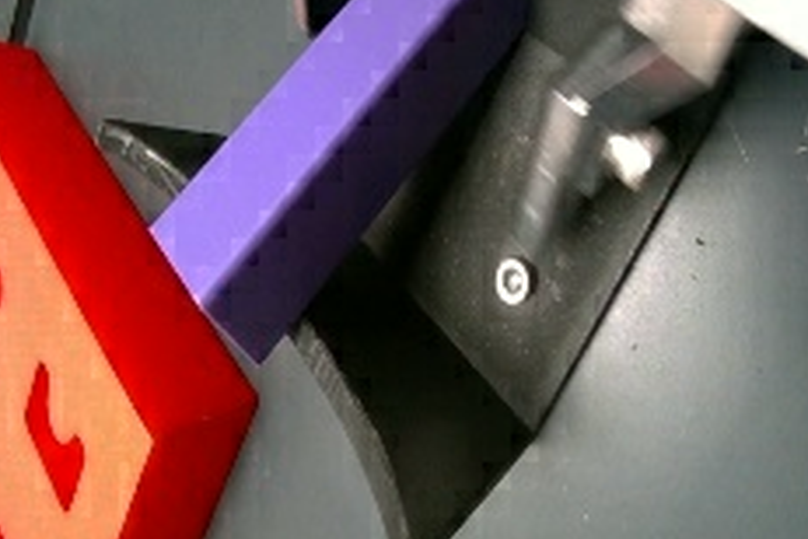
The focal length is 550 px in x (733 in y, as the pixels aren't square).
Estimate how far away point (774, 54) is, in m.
0.130
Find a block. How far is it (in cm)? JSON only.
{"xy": [302, 180], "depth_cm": 11.2}
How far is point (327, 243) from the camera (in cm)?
12.8
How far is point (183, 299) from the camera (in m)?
0.240
